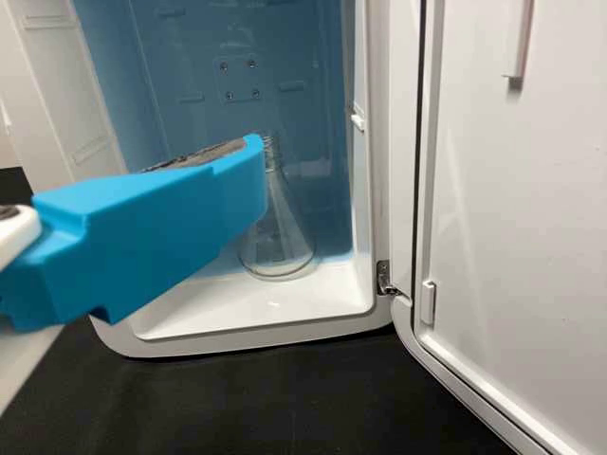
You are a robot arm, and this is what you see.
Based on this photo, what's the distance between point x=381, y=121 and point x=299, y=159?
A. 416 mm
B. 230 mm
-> B
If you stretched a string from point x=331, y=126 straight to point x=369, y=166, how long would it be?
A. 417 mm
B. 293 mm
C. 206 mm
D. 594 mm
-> C
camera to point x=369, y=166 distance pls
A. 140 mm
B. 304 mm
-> B
